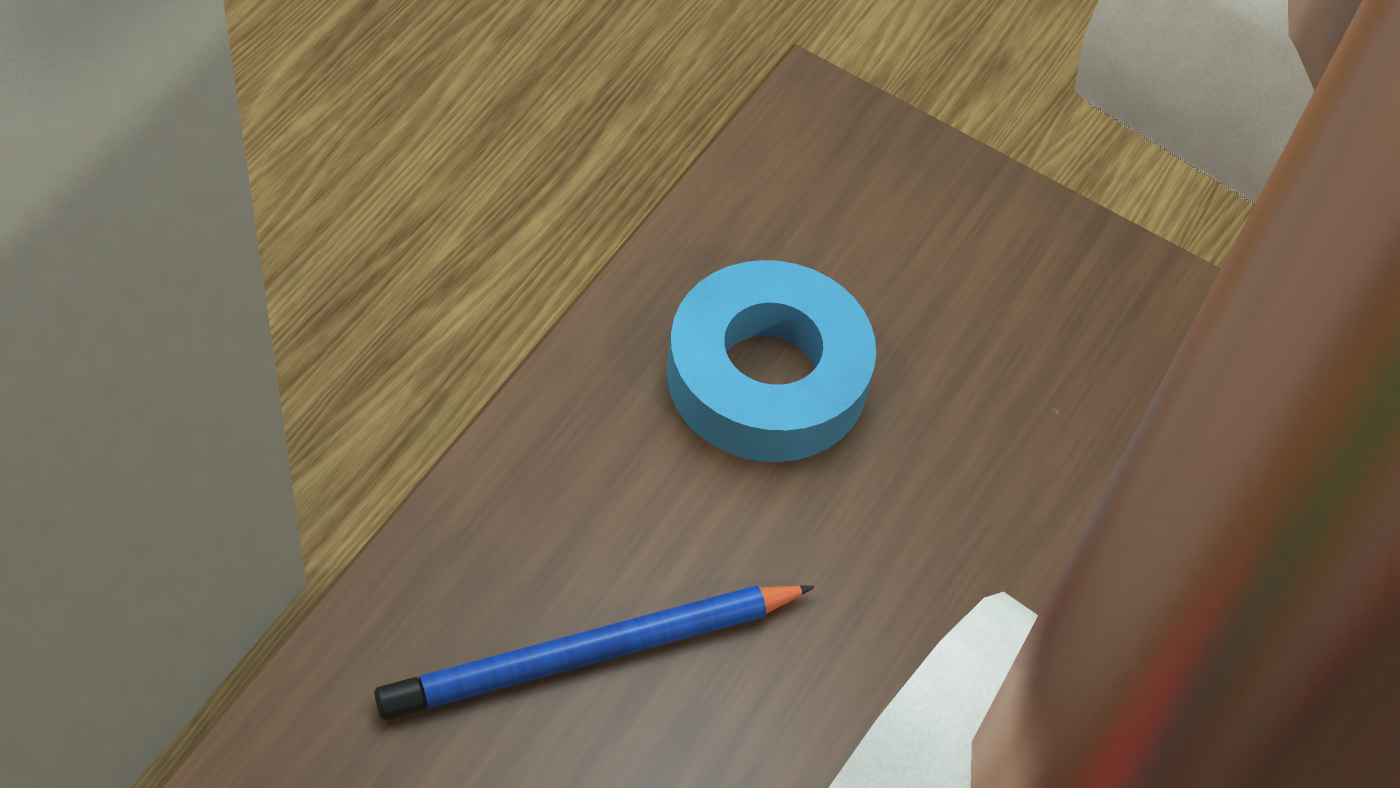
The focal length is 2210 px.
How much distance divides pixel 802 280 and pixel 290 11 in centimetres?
115.7

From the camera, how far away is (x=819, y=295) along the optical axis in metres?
0.722

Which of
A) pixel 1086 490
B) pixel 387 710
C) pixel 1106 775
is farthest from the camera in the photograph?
pixel 1086 490

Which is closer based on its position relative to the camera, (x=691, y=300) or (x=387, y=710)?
(x=387, y=710)

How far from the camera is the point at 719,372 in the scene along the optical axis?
702mm

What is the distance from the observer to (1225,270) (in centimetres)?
34.9

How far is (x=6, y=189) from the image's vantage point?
0.953 metres

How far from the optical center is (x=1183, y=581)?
1.185 ft

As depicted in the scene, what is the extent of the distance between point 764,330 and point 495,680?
0.514 ft

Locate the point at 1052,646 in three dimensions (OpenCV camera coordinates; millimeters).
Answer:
(65, 46, 406)

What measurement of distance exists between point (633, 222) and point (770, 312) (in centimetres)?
98.4

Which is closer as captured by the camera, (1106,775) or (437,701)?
(1106,775)

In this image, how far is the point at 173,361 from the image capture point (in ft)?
3.837

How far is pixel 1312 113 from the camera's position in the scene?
324 millimetres

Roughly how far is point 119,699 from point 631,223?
0.567 m

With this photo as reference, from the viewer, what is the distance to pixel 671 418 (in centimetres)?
71.4

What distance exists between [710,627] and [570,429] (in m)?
0.085

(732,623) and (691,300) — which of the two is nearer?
(732,623)

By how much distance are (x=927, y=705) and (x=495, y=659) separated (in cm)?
22.5

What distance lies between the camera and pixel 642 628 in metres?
0.660

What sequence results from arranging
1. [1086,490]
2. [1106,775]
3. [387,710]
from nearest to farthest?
[1106,775], [387,710], [1086,490]

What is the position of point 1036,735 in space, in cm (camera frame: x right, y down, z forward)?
(6.3, 6.3, 41.1)

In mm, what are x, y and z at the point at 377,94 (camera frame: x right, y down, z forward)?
(-255, -237, 1748)
